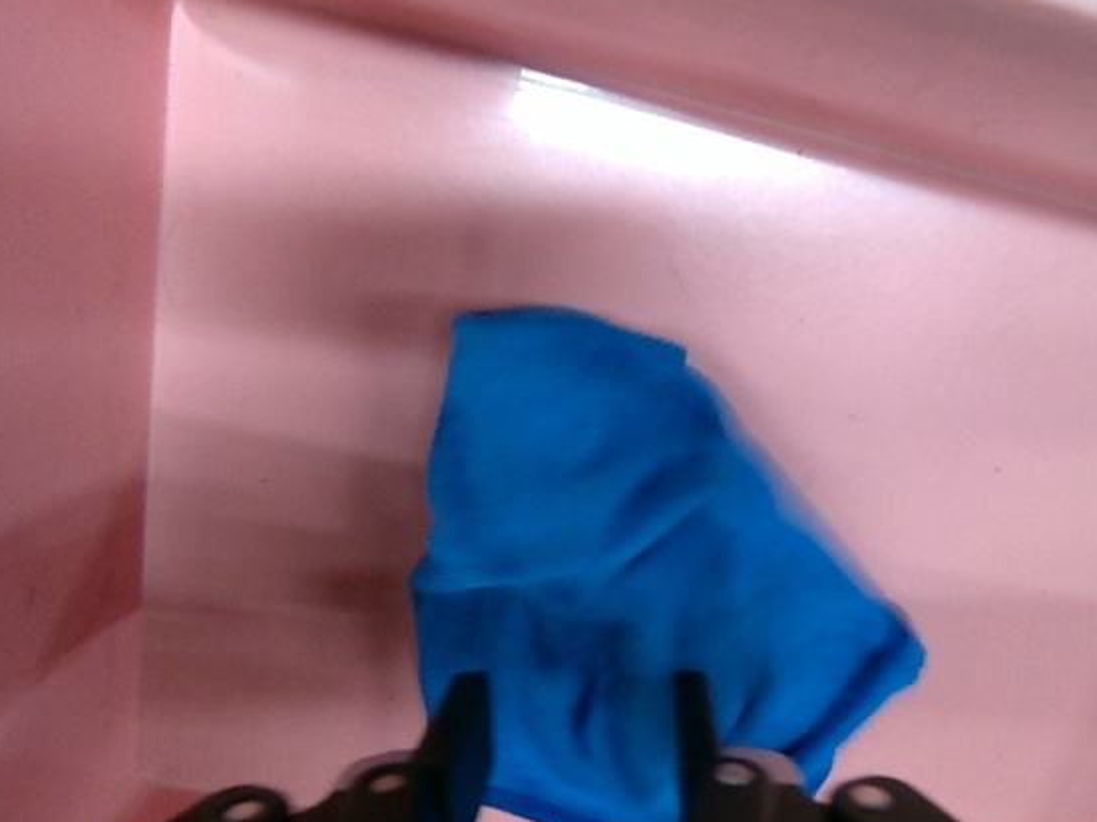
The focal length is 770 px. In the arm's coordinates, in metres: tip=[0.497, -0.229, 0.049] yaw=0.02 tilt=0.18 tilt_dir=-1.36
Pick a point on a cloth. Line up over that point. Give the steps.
Cloth: at (618, 544)
Going straight down, the gripper lands at: (580, 657)
Error right in the picture ≈ 0.010 m
Error up in the picture ≈ 0.034 m
Picture right, in the arm's axes = (cos(yaw), sin(yaw)) = (cos(0.02), sin(0.02)) = (1.000, 0.020)
Picture up, in the arm's axes = (-sin(yaw), cos(yaw)) = (-0.020, 1.000)
Move = error right × picture right + error up × picture up = 0.010 × (1.000, 0.020) + 0.034 × (-0.020, 1.000) = (0.009, 0.034) m
New position = tip + move = (0.497, -0.229) + (0.009, 0.034) = (0.506, -0.195) m
Distance to move = √(0.009² + 0.034²) = 0.035 m
Lined up before the move (within 0.02 m)? 0.035 ≥ 0.02, so no
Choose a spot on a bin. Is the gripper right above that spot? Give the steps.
Bin: at (932, 200)
Going straight down, the gripper lands at: (580, 657)
Error right in the picture ≈ 0.084 m
Error up in the picture ≈ 0.104 m
Picture right, in the arm's axes = (cos(yaw), sin(yaw)) = (cos(0.02), sin(0.02)) = (1.000, 0.020)
Picture up, in the arm's axes = (-sin(yaw), cos(yaw)) = (-0.020, 1.000)
Move = error right × picture right + error up × picture up = 0.084 × (1.000, 0.020) + 0.104 × (-0.020, 1.000) = (0.082, 0.106) m
New position = tip + move = (0.497, -0.229) + (0.082, 0.106) = (0.579, -0.123) m
Distance to move = √(0.082² + 0.106²) = 0.134 m
Lined up (within 0.02 m)? 0.134 ≥ 0.02, so no
